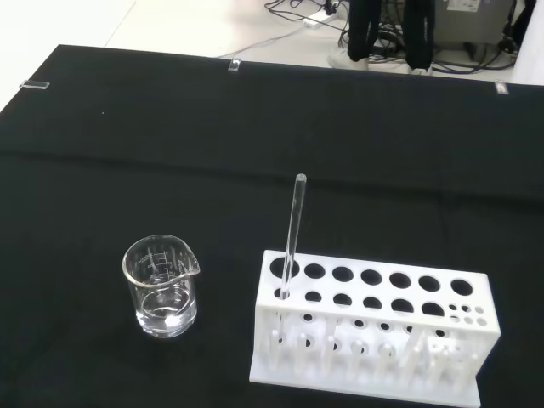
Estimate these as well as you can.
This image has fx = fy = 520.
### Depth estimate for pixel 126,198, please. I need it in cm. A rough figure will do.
About 72 centimeters.

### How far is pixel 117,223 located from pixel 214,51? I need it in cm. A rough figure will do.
199 centimeters or so.

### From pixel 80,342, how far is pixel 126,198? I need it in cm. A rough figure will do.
They're about 22 centimeters apart.

